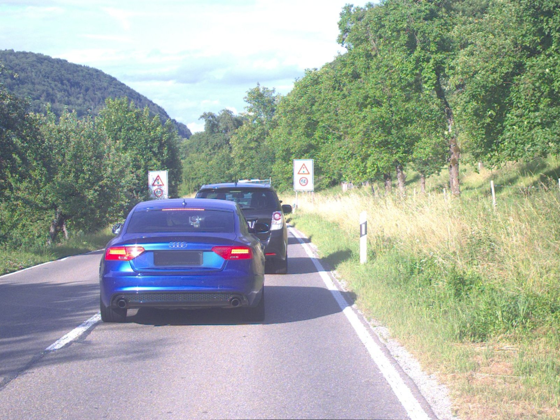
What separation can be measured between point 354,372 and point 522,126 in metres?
22.5

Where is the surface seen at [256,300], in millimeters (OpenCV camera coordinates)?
(-248, 950, 12641)

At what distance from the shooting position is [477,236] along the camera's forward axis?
63.8ft

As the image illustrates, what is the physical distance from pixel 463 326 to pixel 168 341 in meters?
2.97

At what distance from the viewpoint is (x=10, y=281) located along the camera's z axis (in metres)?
20.6

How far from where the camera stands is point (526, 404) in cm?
826

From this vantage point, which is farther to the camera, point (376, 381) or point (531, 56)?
point (531, 56)

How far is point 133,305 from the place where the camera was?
1263 cm

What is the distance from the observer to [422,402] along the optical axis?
8595 mm

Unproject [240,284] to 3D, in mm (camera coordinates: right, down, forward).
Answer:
(-415, 770, 12526)

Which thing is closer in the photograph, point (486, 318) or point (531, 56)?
point (486, 318)

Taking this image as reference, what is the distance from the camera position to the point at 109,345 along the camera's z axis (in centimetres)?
1161

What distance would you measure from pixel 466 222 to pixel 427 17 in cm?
1390

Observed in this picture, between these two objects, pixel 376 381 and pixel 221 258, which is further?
pixel 221 258

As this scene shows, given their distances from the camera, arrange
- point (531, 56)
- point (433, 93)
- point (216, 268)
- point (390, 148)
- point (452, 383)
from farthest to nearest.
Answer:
point (390, 148) → point (433, 93) → point (531, 56) → point (216, 268) → point (452, 383)

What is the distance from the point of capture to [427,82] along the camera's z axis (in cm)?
3714

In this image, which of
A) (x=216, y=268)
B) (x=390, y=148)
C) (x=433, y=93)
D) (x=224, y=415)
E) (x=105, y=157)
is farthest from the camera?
(x=105, y=157)

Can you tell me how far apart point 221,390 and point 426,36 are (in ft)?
99.9

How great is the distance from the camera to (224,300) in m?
12.5

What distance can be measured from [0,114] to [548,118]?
15569 millimetres

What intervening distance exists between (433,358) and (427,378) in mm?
991

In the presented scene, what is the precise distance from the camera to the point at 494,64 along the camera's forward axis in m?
30.9

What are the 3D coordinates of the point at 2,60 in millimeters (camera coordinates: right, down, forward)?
(-8216, -4414, 35671)
